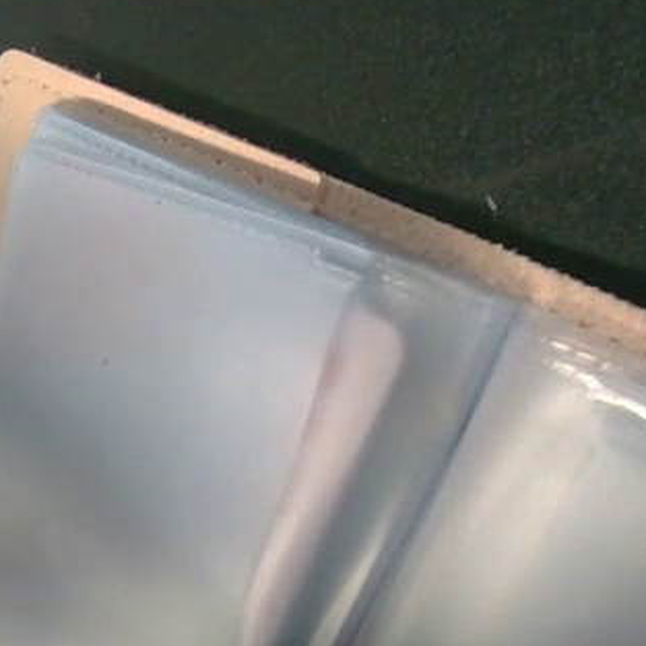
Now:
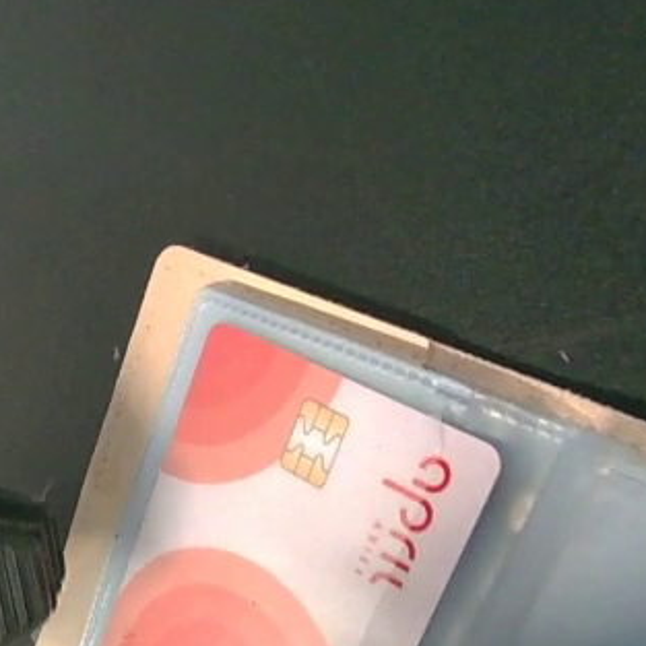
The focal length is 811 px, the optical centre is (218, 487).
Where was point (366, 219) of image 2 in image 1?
[241, 28]
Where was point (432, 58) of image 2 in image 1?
out of view
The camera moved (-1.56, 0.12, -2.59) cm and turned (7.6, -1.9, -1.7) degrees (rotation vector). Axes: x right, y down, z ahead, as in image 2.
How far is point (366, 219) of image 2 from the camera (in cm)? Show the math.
Match in image 1: (241, 28)
Lens distortion: small
Corrected for the turn = (241, 28) rotated by (-7.6, 1.9, 1.7) degrees = (277, 161)
Shift in x = 277 - 366 = -89 px
Pixels from centre = 277 - 218 = 59 px
Depth = (focal length * move right - pixels from centre * move ahead) / shift = (811 * (-1.56) - 59 * (-2.59)) / (-89) = (-1265.16 - (-152.81)) / (-89) = -1112.35 / (-89) = 12.5 cm
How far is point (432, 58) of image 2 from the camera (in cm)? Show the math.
Match in image 1: out of view, so can't triangulate
Depth ~ 11.8 cm
